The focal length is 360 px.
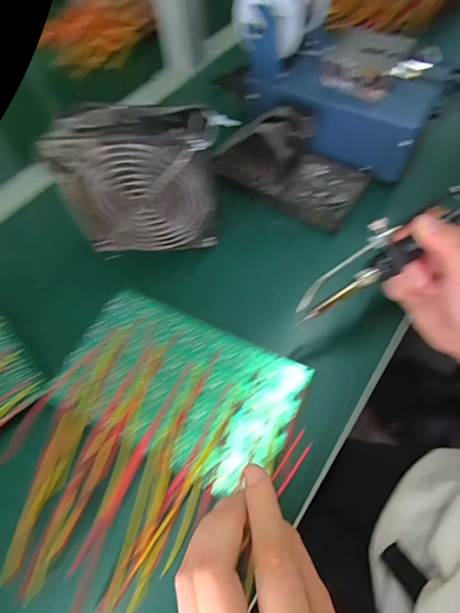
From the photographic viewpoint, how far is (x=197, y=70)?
511 mm

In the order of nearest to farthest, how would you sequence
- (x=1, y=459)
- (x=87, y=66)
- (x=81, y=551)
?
1. (x=81, y=551)
2. (x=1, y=459)
3. (x=87, y=66)

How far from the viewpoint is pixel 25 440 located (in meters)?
0.267

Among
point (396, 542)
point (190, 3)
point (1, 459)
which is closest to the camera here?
point (1, 459)

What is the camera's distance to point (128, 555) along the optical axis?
22.9 centimetres

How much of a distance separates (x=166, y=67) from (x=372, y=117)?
34.2cm

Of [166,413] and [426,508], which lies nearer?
[166,413]

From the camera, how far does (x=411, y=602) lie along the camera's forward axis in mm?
289

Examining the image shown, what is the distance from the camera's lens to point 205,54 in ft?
1.648

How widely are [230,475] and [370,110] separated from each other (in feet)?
1.099

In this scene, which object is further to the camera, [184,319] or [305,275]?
[305,275]

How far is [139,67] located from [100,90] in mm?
70

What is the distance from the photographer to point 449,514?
309mm

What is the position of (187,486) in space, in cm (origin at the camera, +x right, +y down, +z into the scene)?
(-2.8, 11.9, 23.8)

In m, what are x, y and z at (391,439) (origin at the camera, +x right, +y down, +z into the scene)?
(0.410, 0.337, 0.914)

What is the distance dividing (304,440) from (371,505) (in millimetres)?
163

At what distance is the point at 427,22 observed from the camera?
2.021 feet

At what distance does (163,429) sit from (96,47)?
1.916 ft

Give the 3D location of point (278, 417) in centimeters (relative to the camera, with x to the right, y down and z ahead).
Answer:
(3.5, 7.9, 25.6)

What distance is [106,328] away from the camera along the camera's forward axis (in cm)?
29.6

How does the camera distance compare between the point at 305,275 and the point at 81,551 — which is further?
the point at 305,275

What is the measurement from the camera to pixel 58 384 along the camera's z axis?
275 mm

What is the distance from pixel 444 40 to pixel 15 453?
0.912 meters
